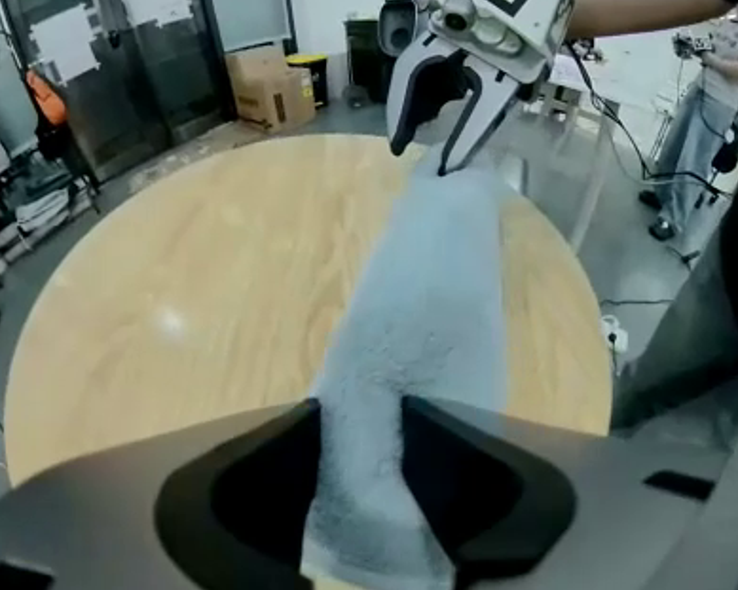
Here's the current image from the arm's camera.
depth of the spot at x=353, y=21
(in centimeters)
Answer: 199.6 centimeters.
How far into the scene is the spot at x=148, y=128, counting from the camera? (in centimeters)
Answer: 190.7 centimeters.
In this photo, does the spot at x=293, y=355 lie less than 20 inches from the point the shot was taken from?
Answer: Yep.
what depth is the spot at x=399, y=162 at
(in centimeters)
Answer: 36.4 centimeters.
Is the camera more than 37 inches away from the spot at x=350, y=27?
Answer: Yep.
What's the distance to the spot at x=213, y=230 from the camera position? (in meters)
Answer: 0.288 meters.
